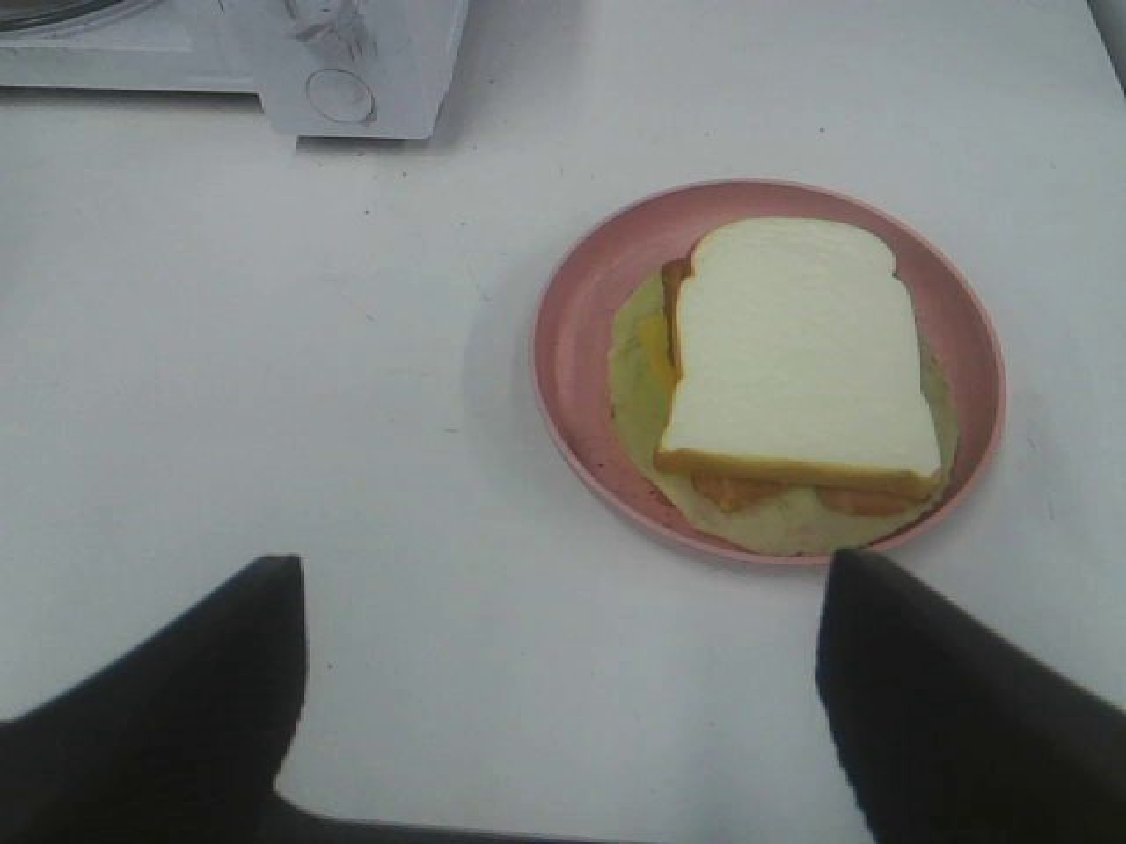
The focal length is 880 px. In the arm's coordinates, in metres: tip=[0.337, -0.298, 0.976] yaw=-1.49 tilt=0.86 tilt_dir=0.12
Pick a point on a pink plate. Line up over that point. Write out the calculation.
Pink plate: pixel (579, 324)
Where the gripper would land: (575, 776)
Offset right in the picture ≈ 0.005 m
Offset up in the picture ≈ 0.206 m
Picture right, in the arm's axes = (cos(yaw), sin(yaw)) = (cos(-1.49), sin(-1.49)) = (0.081, -0.997)
Picture up, in the arm's axes = (-sin(yaw), cos(yaw)) = (0.997, 0.081)
Move = offset right × picture right + offset up × picture up = 0.005 × (0.081, -0.997) + 0.206 × (0.997, 0.081) = (0.206, 0.012) m
Goal = tip + move = (0.337, -0.298) + (0.206, 0.012) = (0.543, -0.286) m
Length of the move = √(0.206² + 0.012²) = 0.206 m
Lined up to begin with (within 0.02 m)? 0.206 ≥ 0.02, so no
